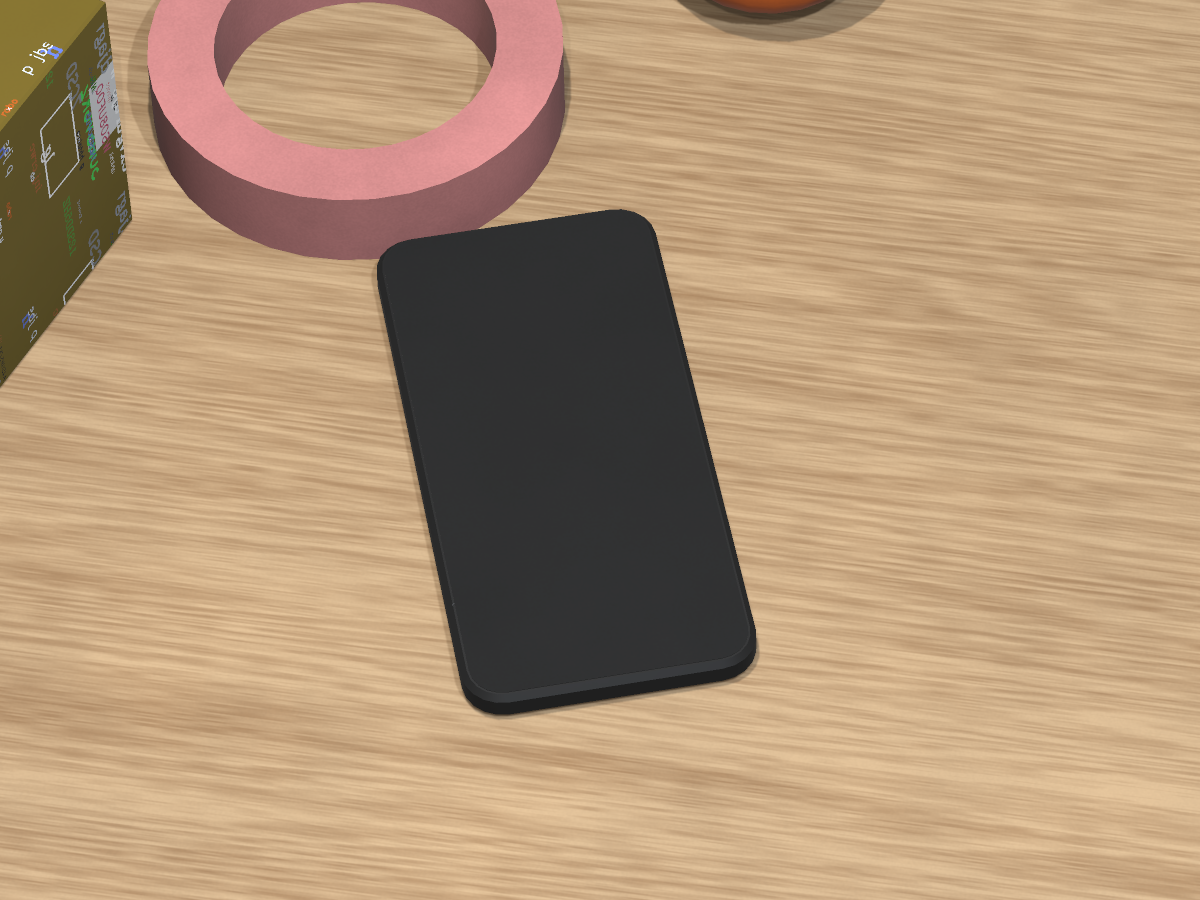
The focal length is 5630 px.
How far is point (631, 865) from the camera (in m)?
1.37
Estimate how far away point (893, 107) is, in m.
1.52
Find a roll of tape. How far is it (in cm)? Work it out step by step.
Position in the image: (354, 183)
Edge pixels: (156, 130), (560, 130)
Size in the image = 560 − 156 = 404 px
Physical size ≈ 10.8 cm
Depth = focal length × physical size ÷ size in the image = 5630 × 10.8 ÷ 404 = 150.5 cm
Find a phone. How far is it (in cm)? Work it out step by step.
Position in the image: (563, 463)
Edge pixels: (420, 490), (705, 430)
Size in the image = √((705 − 420)² + (490 − 430)²) = 291 px
Physical size ≈ 7.5 cm
Depth = focal length × physical size ÷ size in the image = 5630 × 7.5 ÷ 291 = 145.1 cm
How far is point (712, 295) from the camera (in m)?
1.48
